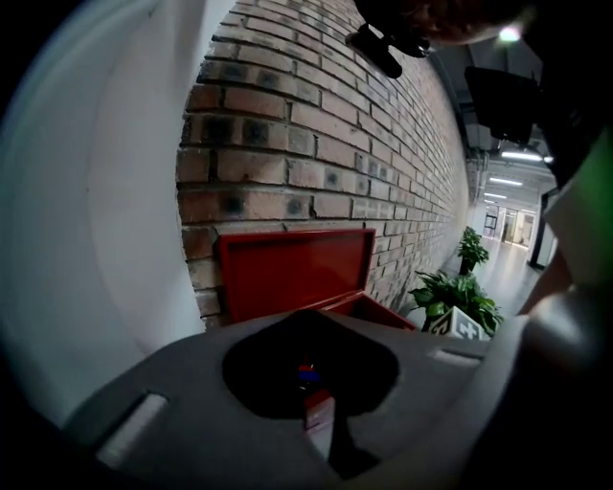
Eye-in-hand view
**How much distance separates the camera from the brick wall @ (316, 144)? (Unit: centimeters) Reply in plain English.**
The camera is 26.4 cm from the brick wall @ (316, 144).

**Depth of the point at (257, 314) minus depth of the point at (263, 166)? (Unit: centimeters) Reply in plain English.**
The gap is 4.4 cm.

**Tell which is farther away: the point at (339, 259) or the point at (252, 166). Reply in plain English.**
The point at (339, 259) is further away.

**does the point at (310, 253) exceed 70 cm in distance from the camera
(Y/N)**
N.

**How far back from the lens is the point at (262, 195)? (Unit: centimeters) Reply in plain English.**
It's roughly 24.0 cm from the lens.

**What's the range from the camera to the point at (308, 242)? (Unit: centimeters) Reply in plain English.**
About 29.1 cm from the camera.

